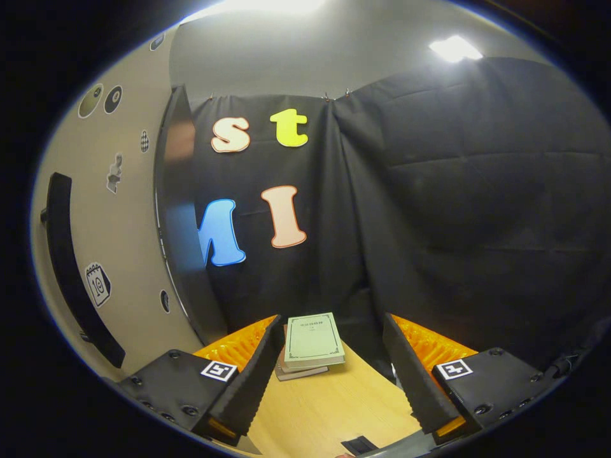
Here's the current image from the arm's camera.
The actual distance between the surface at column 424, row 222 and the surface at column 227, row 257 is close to 74 centimetres.
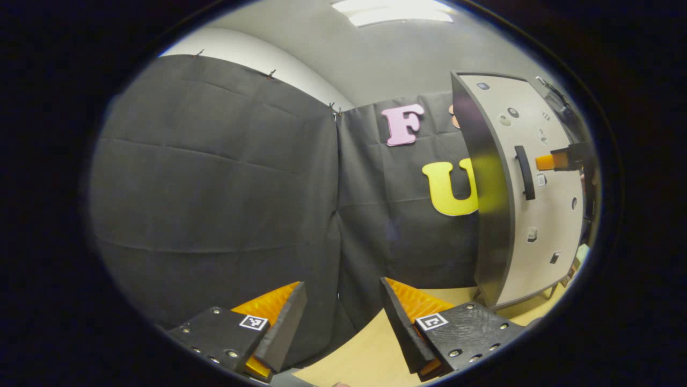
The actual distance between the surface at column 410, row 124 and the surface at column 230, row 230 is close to 122 centimetres.
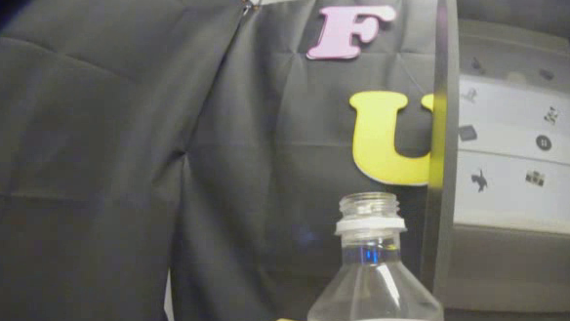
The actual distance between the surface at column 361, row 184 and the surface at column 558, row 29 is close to 81 centimetres.
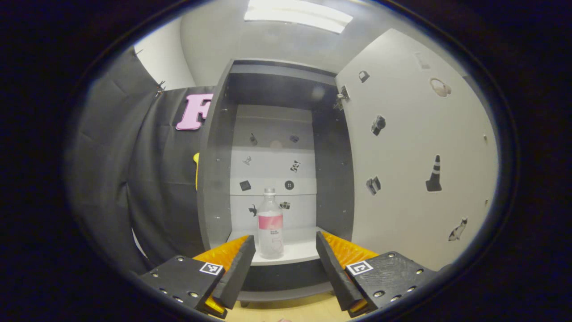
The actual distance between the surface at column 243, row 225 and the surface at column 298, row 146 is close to 47 centimetres.
